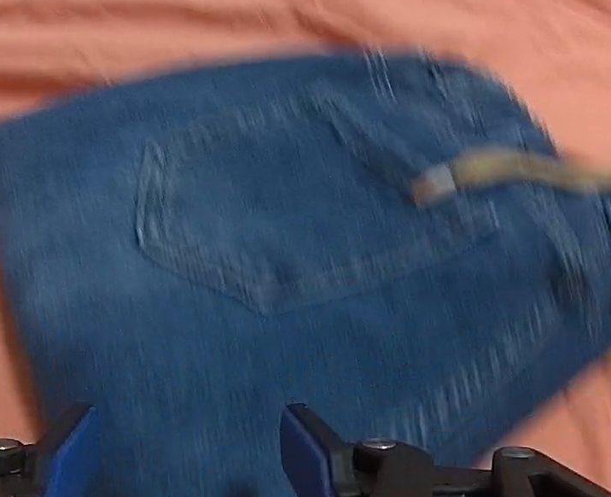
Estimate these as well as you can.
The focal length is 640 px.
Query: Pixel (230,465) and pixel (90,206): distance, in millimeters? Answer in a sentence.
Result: The actual distance between pixel (230,465) and pixel (90,206) is close to 135 millimeters.
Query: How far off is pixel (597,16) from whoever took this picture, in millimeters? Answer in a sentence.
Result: From where the picture was taken, pixel (597,16) is about 643 millimeters away.
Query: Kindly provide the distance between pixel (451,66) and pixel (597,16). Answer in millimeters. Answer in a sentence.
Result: From pixel (451,66) to pixel (597,16) it is 383 millimeters.
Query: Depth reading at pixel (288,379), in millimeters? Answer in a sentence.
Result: In this image, the depth of pixel (288,379) is roughly 228 millimeters.
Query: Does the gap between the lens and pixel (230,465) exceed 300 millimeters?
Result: no
